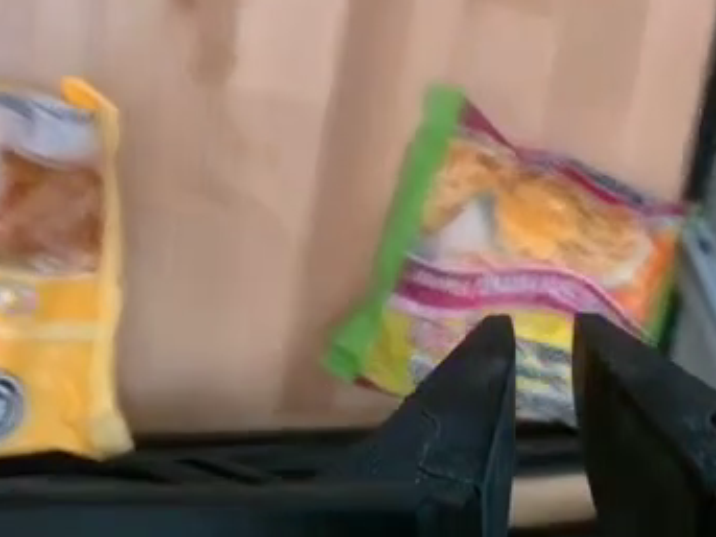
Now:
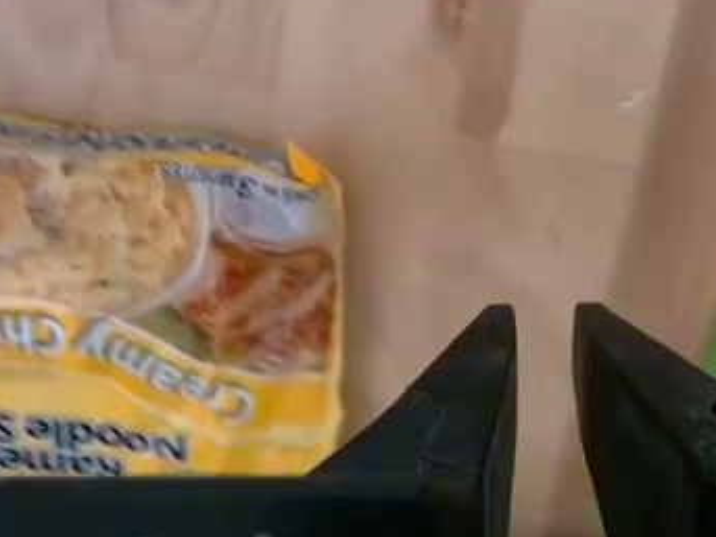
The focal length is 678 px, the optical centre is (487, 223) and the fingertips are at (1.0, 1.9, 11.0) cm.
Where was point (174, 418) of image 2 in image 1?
out of view
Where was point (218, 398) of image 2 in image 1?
[3, 298]
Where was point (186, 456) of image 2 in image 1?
out of view
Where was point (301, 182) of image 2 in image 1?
[81, 108]
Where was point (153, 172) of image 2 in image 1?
out of view
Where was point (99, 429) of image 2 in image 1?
out of view
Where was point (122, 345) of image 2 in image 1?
out of view
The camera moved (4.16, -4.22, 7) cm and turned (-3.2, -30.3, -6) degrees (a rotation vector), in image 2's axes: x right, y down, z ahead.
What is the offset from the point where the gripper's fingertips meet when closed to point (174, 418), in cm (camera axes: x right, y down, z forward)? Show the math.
Same point in image 1: out of view, so can't triangulate
Estimated depth ≈ 16.2 cm
Right of the camera = (x − centre x) × depth / focal length = (174 − 487) × 16.2 / 678 = -7.5 cm
Down from the camera = (y − centre y) × depth / focal length = (418 − 223) × 16.2 / 678 = 4.7 cm
Offset = (right, down, depth) − fingertips = (-7.5, 4.7, 16.2) − (1.0, 1.9, 11.0) = (-8.5, 2.8, 5.2) cm
Between the fingers? no
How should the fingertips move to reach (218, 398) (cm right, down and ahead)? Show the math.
Same point in image 1: (3, 298)
Lens distortion: small
With the camera's turn undone = (3, 298) rotated by (3.2, 30.3, 6) degrees = (423, 224)
Parallax in x = 423 − 218 = 205 px
Pixels from centre = 423 − 487 = -64 px
Depth = (focal length × move right − pixels from centre × move ahead) / parallax = (678 × 4.16 − (-64) × 7) / 205 = (2820.48 − (-448)) / 205 = 3268.48 / 205 = 15.9 cm
Right of the camera = (x − centre x) × depth / focal length = (218 − 487) × 15.9 / 678 = -6.3 cm
Down from the camera = (y − centre y) × depth / focal length = (398 − 223) × 15.9 / 678 = 4.1 cm
Offset = (right, down, depth) − fingertips = (-6.3, 4.1, 15.9) − (1.0, 1.9, 11.0) = (-7.3, 2.2, 4.9) cm
Between the fingers? no
